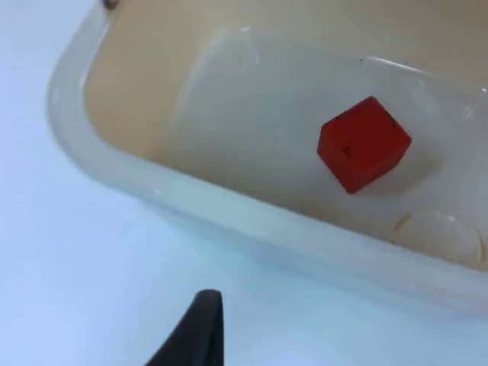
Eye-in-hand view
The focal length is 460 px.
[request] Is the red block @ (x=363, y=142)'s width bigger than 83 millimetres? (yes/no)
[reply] No.
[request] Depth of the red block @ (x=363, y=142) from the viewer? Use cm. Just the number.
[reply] 35.2
